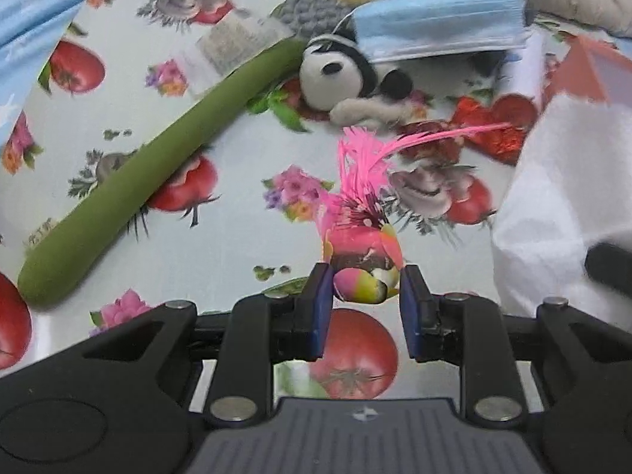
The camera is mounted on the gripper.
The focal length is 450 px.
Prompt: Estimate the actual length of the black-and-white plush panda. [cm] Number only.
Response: 11.2

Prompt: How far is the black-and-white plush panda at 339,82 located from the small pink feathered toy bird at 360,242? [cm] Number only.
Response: 26.4

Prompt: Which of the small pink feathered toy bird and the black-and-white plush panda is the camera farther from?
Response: black-and-white plush panda

